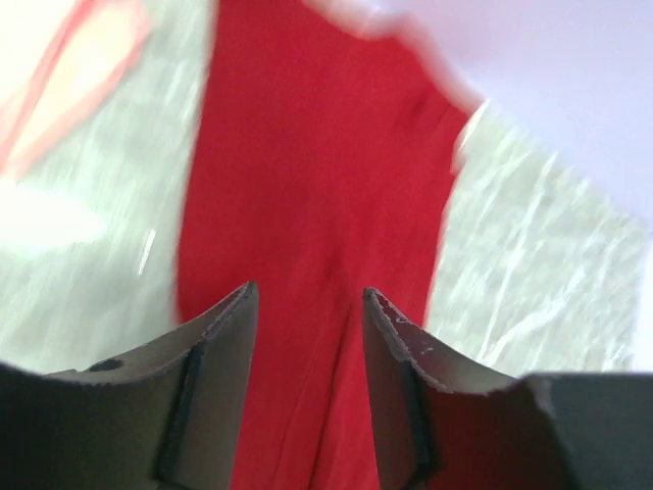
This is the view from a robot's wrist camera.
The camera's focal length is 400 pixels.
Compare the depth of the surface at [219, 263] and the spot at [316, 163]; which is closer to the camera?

The surface at [219, 263].

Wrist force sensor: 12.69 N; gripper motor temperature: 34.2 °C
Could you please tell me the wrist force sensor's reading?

It reads 12.69 N.

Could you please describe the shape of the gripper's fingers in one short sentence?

The fingers are angular and taper towards their tips.

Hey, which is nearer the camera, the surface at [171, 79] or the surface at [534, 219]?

The surface at [171, 79].

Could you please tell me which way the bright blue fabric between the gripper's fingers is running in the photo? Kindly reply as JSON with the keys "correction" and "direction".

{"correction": "The fabric between the fingers is red, not bright blue.", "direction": "roughly from top to bottom"}

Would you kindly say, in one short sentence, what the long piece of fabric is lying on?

It is lying on a pale surface with whitish streaks.

